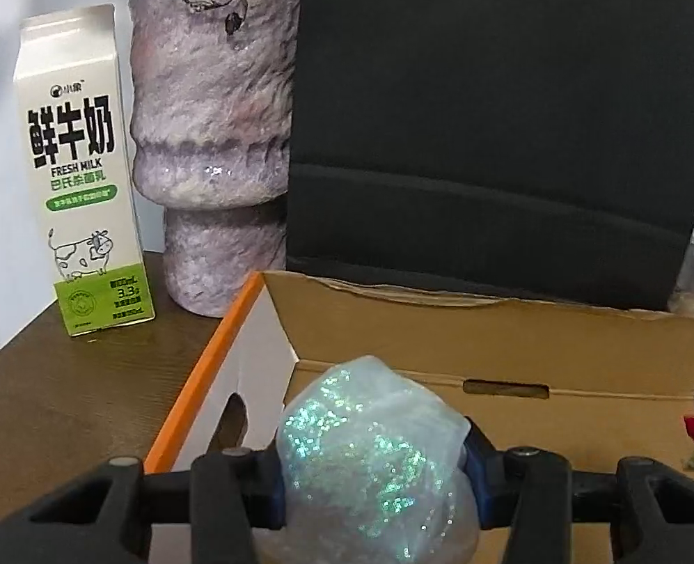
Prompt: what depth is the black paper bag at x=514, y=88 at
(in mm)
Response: The camera is 268 mm from the black paper bag at x=514, y=88.

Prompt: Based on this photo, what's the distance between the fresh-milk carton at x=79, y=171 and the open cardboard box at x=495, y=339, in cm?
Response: They're about 29.7 cm apart.

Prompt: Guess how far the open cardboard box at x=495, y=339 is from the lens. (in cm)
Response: I'd estimate 31.4 cm.

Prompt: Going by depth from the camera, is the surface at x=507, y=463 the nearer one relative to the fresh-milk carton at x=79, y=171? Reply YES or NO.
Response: YES

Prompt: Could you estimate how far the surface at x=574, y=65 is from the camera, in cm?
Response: Close to 25.1 cm.

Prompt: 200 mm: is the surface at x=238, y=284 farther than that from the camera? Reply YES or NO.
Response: YES

